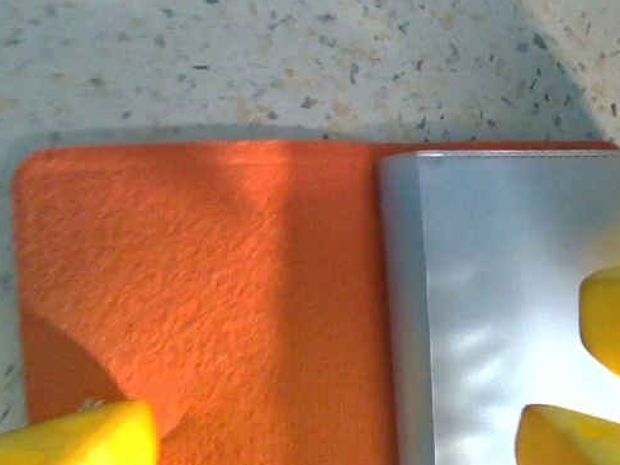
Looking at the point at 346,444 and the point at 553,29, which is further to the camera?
the point at 553,29

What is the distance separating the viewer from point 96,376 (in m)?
0.096

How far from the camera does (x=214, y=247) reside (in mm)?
103

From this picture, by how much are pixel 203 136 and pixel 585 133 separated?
101mm

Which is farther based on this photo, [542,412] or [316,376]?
[316,376]

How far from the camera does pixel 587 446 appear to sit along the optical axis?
7.0cm

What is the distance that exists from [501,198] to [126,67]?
0.280ft

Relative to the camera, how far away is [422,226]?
10.6cm

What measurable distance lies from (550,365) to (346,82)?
0.266 ft

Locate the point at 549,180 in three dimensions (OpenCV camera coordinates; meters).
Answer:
(0.056, -0.012, 0.114)

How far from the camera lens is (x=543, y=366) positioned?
0.363ft

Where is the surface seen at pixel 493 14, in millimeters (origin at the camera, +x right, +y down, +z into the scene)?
(48, -56, 127)

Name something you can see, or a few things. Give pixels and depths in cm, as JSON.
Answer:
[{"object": "card holder", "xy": [519, 289], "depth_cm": 11.0}]

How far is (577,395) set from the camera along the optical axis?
0.370ft

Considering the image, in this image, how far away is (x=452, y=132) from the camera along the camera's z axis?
0.122 metres

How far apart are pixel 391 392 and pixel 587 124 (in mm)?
90

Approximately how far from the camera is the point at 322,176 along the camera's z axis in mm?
111

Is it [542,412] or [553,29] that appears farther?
[553,29]
